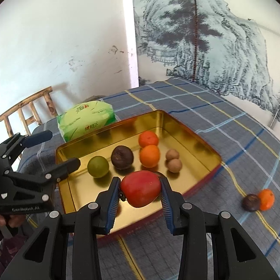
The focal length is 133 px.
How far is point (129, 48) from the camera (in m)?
0.86
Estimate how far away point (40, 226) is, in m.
0.05
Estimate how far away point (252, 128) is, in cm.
31.5
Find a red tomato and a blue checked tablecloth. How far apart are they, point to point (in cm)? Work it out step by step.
Red tomato: at (140, 188), depth ≈ 10.1 cm
Blue checked tablecloth: at (246, 133), depth ≈ 29.7 cm
Difference across the image ≈ 32.7 cm
Depth difference = 29.7 − 10.1 = 19.6 cm
Straight-line distance = √(difference across the image² + depth difference²) = √(32.7² + 19.6²) = 38.1 cm
